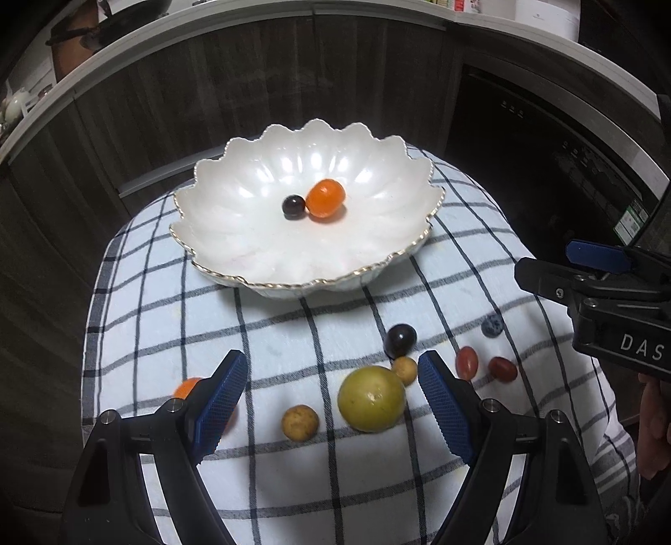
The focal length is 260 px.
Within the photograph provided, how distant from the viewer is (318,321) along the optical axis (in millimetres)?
221

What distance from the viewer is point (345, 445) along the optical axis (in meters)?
0.16

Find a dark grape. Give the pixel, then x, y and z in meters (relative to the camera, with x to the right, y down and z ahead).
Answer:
(293,206), at (-0.043, -0.087, 0.270)

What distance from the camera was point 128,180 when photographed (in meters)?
0.48

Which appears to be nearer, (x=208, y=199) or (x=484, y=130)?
(x=208, y=199)

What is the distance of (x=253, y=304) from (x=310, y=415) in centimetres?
11.6

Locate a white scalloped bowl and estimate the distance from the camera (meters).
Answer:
[251,251], 0.259 meters

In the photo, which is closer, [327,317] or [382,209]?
[327,317]

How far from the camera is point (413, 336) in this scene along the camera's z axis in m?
0.19

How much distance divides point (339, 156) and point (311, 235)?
0.14 meters

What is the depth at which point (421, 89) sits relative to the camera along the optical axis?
0.53m

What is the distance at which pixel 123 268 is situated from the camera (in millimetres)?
254

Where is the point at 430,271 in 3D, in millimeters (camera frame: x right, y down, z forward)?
(99, -14, 248)

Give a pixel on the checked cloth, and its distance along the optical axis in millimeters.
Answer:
(293, 481), 145 millimeters

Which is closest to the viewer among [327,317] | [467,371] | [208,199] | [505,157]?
[467,371]

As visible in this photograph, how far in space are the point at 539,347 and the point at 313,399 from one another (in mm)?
219

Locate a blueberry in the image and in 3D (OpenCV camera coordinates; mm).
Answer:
(492, 326), at (143, 37, 197)

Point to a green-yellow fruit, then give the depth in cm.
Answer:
(371, 398), 14.7 cm

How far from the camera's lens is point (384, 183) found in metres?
0.30

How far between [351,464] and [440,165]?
1.350ft

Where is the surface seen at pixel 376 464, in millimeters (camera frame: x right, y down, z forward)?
(32, 130, 152)

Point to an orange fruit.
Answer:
(188, 387)

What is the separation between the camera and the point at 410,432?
6.46 inches
